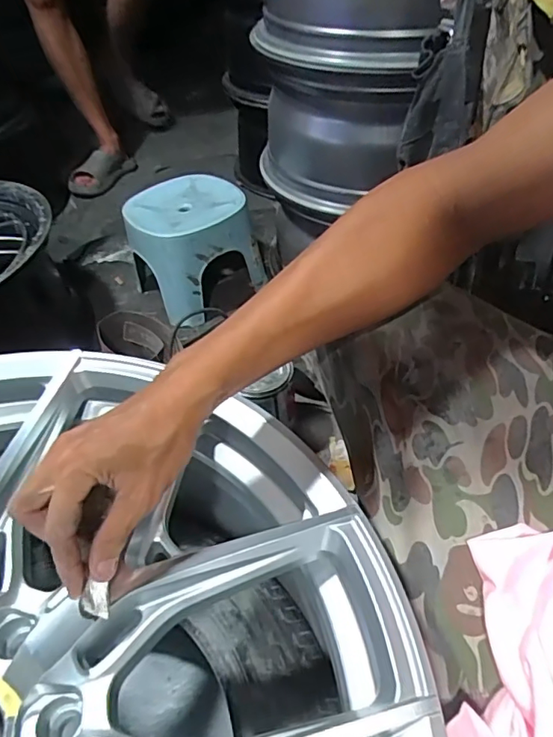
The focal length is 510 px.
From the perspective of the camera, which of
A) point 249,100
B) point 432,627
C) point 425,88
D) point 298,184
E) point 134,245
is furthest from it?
point 249,100

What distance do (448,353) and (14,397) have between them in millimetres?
397

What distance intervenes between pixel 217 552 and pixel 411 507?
147 millimetres

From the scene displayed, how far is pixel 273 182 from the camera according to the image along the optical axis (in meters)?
0.97

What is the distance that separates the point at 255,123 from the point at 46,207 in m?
0.60

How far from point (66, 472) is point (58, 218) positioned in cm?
132.1

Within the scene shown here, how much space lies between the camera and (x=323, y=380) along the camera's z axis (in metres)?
0.43

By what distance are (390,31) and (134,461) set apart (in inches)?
25.89

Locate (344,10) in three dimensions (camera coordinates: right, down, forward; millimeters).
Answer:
(90, -475, 680)

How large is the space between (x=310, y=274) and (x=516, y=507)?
0.22 m

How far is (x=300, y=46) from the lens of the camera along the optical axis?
2.482 ft

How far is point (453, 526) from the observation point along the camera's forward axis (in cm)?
36.8

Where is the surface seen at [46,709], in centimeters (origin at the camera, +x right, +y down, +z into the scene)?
(-15.5, 23.0, 34.6)

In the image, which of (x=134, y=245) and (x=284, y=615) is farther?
(x=134, y=245)

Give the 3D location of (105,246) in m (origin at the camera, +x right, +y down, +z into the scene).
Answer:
(-0.433, -0.310, 1.299)

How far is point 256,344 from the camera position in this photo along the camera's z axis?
34.4 cm

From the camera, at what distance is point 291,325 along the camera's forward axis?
1.146 ft

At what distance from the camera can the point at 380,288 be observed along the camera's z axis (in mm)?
357

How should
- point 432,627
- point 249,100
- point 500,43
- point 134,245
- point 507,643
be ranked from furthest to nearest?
1. point 249,100
2. point 134,245
3. point 500,43
4. point 432,627
5. point 507,643

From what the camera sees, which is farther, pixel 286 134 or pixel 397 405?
pixel 286 134

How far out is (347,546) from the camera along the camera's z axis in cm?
35.0

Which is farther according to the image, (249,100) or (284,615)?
(249,100)

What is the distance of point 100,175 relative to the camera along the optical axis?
1.52 metres
